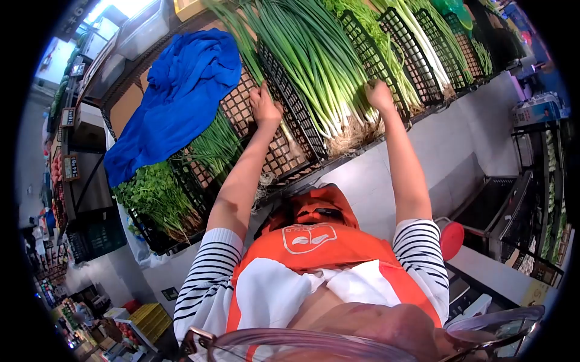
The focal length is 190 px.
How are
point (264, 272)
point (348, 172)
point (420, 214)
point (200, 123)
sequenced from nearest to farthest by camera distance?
1. point (264, 272)
2. point (420, 214)
3. point (200, 123)
4. point (348, 172)

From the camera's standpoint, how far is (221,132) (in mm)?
468

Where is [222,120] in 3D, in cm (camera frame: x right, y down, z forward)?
(-21.0, -17.6, 47.2)

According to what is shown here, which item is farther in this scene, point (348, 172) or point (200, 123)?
point (348, 172)

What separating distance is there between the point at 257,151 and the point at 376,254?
0.309 m

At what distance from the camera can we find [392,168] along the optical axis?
0.359 metres

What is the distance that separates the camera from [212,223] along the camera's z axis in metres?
0.312

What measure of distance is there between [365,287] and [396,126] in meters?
0.316

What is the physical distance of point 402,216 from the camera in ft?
1.044

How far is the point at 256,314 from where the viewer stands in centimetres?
15.8

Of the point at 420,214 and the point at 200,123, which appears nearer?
the point at 420,214

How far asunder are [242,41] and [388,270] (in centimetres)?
63.8

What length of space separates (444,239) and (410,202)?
129.7 cm

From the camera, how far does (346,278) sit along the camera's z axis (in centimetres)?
18.9

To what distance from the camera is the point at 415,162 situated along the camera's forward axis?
0.317m

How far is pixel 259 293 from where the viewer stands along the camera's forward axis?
0.590 feet

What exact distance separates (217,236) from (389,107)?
0.422 m

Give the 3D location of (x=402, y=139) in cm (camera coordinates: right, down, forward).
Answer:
(21.6, -8.9, 33.2)

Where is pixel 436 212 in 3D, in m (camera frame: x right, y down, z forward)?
(1.562, 0.339, 1.623)

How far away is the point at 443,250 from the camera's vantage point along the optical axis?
1.040 m

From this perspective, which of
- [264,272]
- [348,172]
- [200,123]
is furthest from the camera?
[348,172]

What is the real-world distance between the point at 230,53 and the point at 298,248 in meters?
0.525
